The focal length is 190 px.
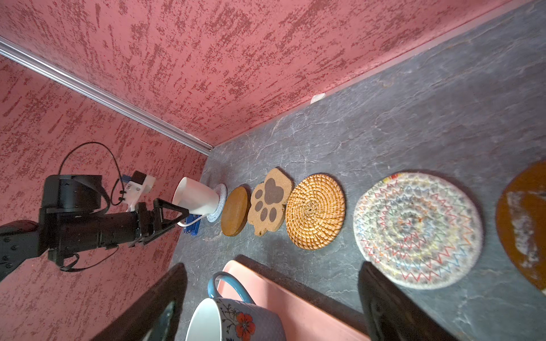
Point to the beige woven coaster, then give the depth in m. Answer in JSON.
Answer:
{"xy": [417, 230], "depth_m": 0.183}

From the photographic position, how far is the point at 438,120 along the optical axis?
20.9 centimetres

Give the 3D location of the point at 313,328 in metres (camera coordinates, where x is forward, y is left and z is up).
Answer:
(0.224, -0.052, -0.179)

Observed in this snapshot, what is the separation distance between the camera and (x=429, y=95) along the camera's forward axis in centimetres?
22.7

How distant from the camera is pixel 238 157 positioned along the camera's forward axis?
566mm

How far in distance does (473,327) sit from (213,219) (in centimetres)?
49.0

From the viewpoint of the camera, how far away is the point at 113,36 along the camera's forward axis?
0.402 m

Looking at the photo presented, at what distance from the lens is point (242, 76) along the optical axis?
41.8 cm

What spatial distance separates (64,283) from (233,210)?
555mm

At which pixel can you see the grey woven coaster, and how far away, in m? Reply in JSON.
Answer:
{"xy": [219, 207], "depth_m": 0.525}

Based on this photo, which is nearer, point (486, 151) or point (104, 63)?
point (486, 151)

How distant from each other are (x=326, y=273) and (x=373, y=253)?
0.067 m

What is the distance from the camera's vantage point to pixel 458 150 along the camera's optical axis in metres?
0.187

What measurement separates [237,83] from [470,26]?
14.91 inches

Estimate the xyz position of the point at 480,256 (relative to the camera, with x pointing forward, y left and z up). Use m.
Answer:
(0.153, -0.169, -0.068)

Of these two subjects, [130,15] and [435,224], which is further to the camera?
[130,15]

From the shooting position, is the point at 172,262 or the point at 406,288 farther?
the point at 172,262

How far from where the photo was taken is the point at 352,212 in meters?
0.245

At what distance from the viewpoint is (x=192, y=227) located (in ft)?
1.931
